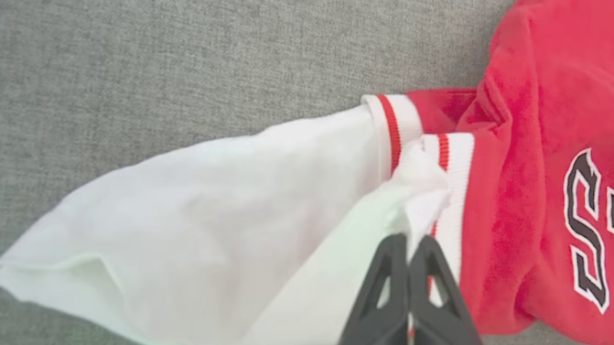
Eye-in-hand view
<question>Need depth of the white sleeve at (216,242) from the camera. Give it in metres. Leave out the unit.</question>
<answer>0.140</answer>
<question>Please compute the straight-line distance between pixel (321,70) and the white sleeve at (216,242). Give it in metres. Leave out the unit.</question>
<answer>0.073</answer>
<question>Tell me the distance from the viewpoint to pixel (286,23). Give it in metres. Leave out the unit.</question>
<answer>0.171</answer>
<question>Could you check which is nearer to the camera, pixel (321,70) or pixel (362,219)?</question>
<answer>pixel (362,219)</answer>
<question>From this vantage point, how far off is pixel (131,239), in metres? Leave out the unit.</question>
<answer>0.134</answer>
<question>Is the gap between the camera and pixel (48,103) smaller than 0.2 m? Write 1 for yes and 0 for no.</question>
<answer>1</answer>
